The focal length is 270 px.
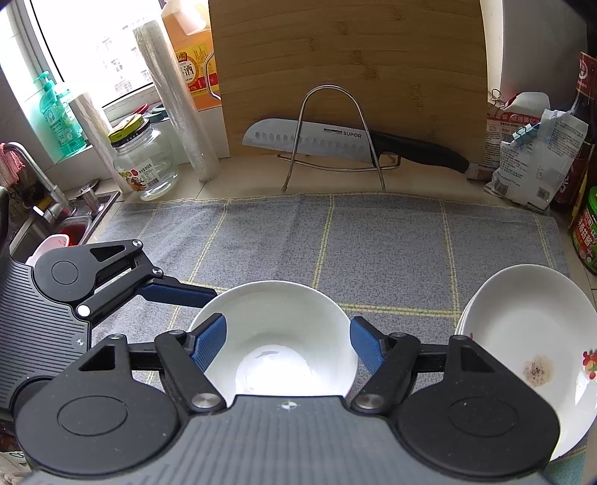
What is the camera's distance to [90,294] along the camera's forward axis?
126 millimetres

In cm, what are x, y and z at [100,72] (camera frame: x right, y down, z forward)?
(-50.9, -49.4, 49.6)

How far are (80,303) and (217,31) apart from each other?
0.365 meters

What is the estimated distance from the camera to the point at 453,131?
27.2cm

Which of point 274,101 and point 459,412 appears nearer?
point 459,412

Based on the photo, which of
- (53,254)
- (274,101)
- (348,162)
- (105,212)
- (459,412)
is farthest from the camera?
(105,212)

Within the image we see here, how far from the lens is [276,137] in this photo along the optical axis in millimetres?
343

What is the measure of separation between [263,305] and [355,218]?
20.4cm

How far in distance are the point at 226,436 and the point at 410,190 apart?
0.368m

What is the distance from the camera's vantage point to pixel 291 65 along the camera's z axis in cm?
28.6

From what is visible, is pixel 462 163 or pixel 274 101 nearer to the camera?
pixel 462 163

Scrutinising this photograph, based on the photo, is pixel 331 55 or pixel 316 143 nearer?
pixel 331 55

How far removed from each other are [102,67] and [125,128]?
1.257ft

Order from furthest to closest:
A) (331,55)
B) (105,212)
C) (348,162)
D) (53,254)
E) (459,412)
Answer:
(105,212), (348,162), (331,55), (53,254), (459,412)

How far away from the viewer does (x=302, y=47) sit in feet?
0.884

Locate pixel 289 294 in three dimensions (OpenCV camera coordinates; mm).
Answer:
(0, 23, 165)

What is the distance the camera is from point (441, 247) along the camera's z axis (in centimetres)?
28.1

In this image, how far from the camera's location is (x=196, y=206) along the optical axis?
1.327ft

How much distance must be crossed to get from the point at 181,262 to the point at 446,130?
380mm

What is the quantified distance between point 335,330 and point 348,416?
9.8 cm

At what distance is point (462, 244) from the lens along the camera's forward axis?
27.6 centimetres

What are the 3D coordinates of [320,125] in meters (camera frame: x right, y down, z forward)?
(0.039, -0.159, 0.312)

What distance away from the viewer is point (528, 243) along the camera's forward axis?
0.249 metres
